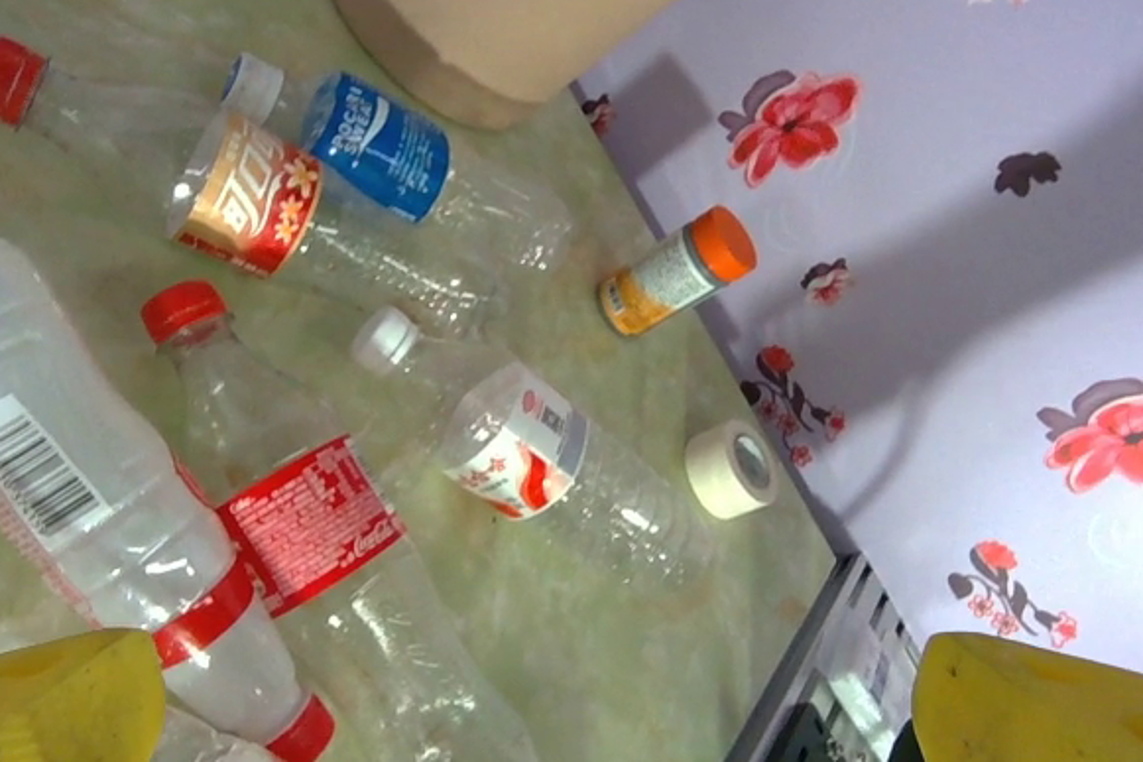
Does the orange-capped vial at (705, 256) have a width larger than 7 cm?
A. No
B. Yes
A

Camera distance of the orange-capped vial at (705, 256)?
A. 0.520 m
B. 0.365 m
A

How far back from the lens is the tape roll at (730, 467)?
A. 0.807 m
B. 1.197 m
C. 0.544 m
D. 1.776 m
C

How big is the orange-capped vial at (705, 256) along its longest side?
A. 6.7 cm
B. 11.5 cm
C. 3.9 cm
B

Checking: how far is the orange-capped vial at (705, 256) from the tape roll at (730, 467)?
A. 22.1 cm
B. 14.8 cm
B

